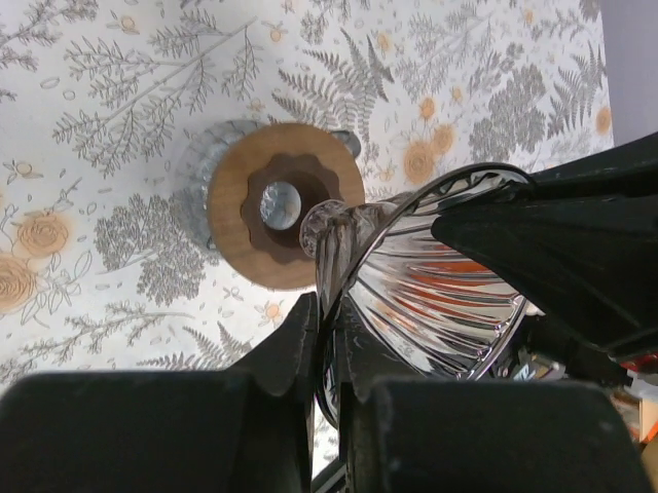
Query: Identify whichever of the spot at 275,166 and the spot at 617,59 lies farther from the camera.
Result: The spot at 617,59 is further.
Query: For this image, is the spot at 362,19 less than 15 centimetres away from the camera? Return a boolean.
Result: False
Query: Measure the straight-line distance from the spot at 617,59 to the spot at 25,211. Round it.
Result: Around 72 centimetres, point to point.
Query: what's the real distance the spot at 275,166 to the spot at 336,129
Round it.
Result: I get 15 centimetres.
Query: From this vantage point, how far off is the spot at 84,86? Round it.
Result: Roughly 26 centimetres from the viewpoint.
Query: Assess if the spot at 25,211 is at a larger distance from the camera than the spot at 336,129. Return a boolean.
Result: False
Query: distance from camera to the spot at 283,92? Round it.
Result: Looks like 33 centimetres.
